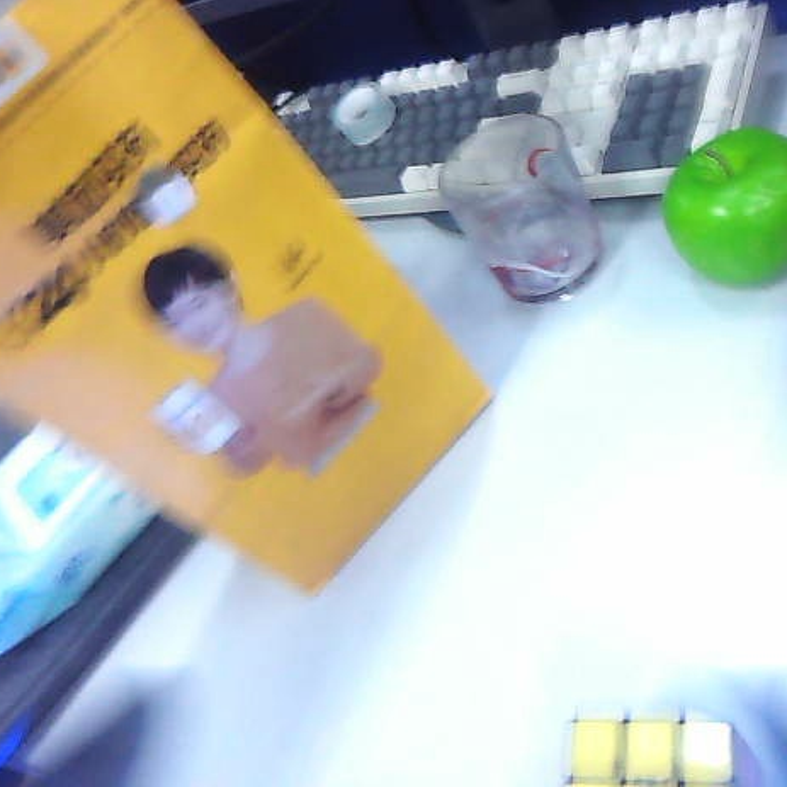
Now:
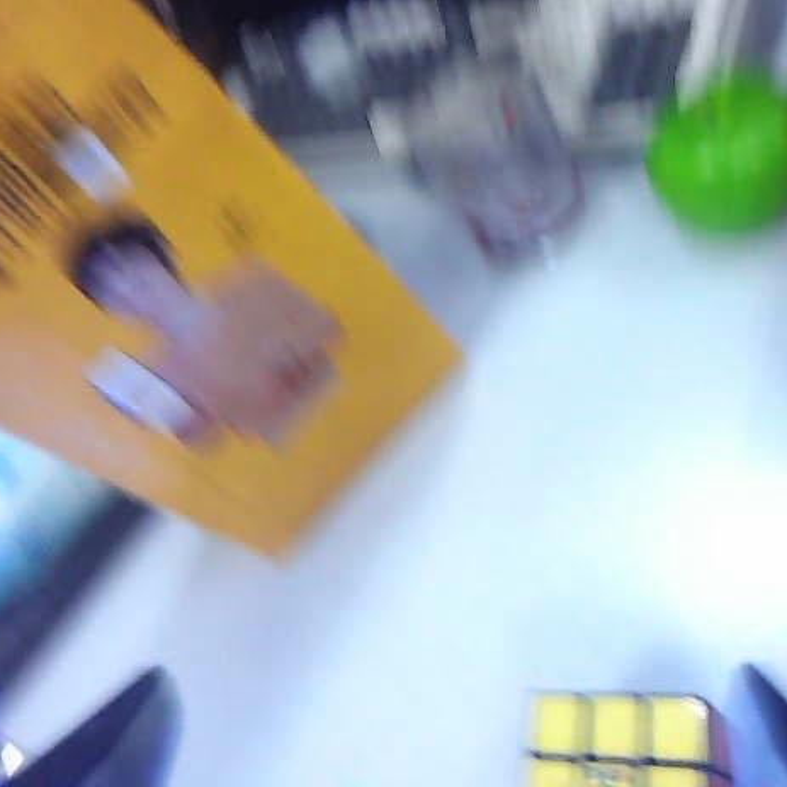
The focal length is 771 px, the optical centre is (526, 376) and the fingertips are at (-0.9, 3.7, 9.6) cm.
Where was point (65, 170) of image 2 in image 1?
[145, 203]
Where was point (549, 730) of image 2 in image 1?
[584, 756]
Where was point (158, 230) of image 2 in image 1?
[222, 261]
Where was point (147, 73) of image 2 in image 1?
[223, 117]
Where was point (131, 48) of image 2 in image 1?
[205, 85]
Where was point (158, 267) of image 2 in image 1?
[218, 296]
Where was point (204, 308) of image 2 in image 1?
[257, 336]
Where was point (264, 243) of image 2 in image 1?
[314, 277]
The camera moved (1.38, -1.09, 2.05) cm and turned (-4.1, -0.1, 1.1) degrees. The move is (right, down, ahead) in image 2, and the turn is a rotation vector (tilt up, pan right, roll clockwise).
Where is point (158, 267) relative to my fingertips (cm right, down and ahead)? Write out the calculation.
Same point in image 1: (218, 296)
Lens distortion: small
Without the rotation = (218, 296) rotated by (4.1, 0.1, -1.1) degrees = (215, 246)
Parallax in x = 215 - 158 = 57 px
Pixels from centre = 215 - 526 = -311 px
Depth = (focal length * move right - pixels from centre * move ahead) / parallax = (771 * 1.38 - (-311) * 2.05) / 57 = (1063.98 - (-637.55)) / 57 = 1701.53 / 57 = 29.9 cm
Right of the camera = (x - centre x) * depth / focal length = (158 - 526) * 29.9 / 771 = -14.3 cm
Down from the camera = (y - centre y) * depth / focal length = (267 - 376) * 29.9 / 771 = -4.2 cm
Offset = (right, down, depth) - fingertips = (-14.3, -4.2, 29.9) - (-0.9, 3.7, 9.6) = (-13.4, -7.9, 20.3) cm
Between the fingers? no
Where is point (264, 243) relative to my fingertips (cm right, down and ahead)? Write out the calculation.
Same point in image 1: (314, 277)
Lens distortion: small
Without the rotation = (314, 277) rotated by (4.1, 0.1, -1.1) degrees = (311, 225)
Parallax in x = 311 - 264 = 47 px
Pixels from centre = 311 - 526 = -215 px
Depth = (focal length * move right - pixels from centre * move ahead) / parallax = (771 * 1.38 - (-215) * 2.05) / 47 = (1063.98 - (-440.75)) / 47 = 1504.73 / 47 = 32.0 cm
Right of the camera = (x - centre x) * depth / focal length = (264 - 526) * 32.0 / 771 = -10.9 cm
Down from the camera = (y - centre y) * depth / focal length = (243 - 376) * 32.0 / 771 = -5.5 cm
Offset = (right, down, depth) - fingertips = (-10.9, -5.5, 32.0) - (-0.9, 3.7, 9.6) = (-10.0, -9.2, 22.4) cm
Between the fingers? no
